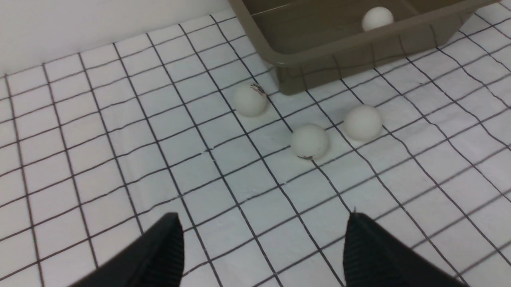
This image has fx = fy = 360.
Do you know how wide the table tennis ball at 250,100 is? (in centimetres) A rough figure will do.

4cm

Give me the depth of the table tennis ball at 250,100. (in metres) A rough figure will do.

0.41m

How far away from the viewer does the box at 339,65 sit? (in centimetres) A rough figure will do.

43cm

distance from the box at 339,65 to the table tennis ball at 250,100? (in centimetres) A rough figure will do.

11cm

